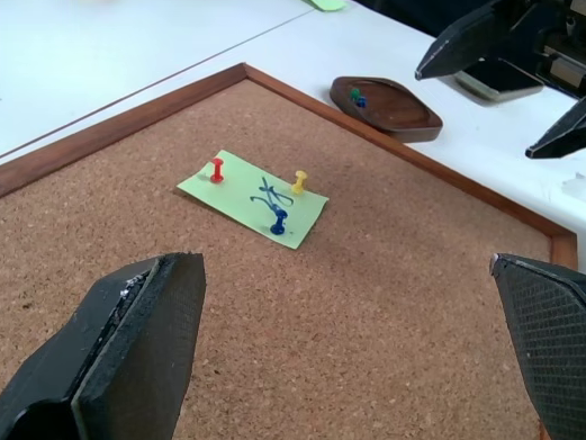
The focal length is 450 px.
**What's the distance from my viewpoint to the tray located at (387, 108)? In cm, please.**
41.1

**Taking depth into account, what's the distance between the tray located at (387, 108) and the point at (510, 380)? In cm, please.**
27.3

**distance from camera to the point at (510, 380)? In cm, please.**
20.6

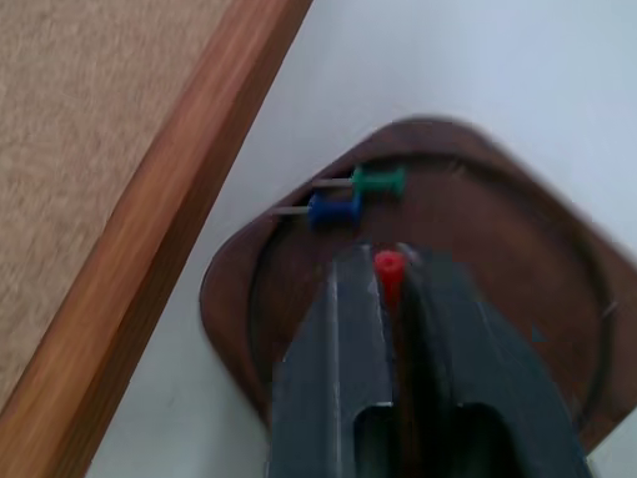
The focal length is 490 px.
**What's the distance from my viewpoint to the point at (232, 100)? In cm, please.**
15.0

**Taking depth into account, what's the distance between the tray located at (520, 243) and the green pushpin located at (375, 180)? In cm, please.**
4.1

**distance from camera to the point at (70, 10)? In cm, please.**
18.4

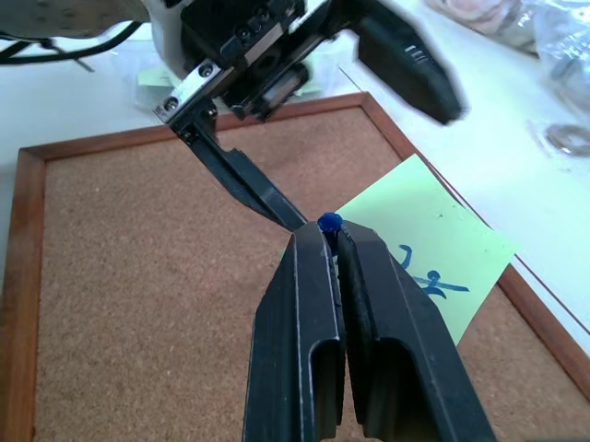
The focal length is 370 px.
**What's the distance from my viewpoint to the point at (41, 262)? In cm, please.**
21.7

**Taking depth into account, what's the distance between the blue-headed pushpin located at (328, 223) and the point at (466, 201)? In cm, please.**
22.3

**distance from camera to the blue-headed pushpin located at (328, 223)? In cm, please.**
9.7

